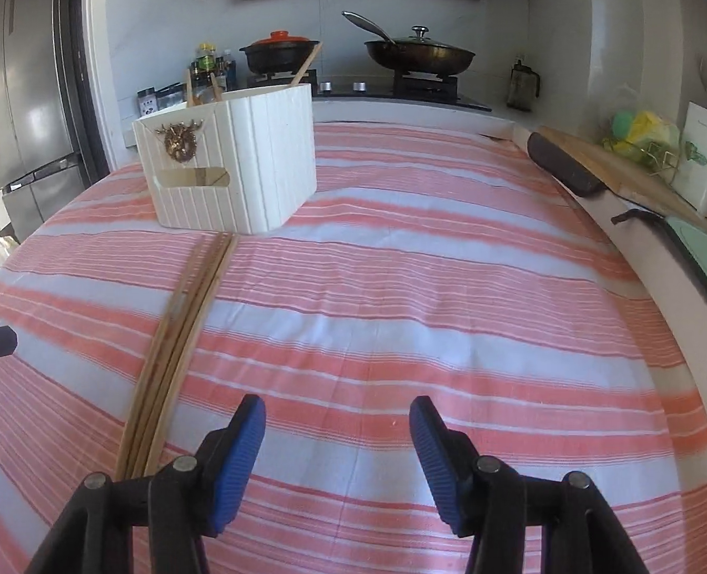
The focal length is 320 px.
Find the depth of the spot at (x=583, y=420). Give it in millimeters. Answer in JSON.
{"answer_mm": 139}
Find the depth of the spot at (x=265, y=224). Give it in millimeters. Answer in JSON.
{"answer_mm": 275}
Find the depth of the spot at (x=402, y=325). Give it in millimeters. Answer in JSON.
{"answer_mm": 194}
Find the depth of the spot at (x=311, y=388). Give it in millimeters. Answer in JSON.
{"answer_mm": 162}
Find the depth of the spot at (x=576, y=329). Give it in millimeters. Answer in JSON.
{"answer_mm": 193}
Find the depth of the spot at (x=518, y=279). Give it in millimeters. Answer in JSON.
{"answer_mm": 233}
distance from the spot at (x=265, y=224) to the spot at (x=583, y=420) (millimeters)? Answer in JSON.
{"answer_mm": 281}
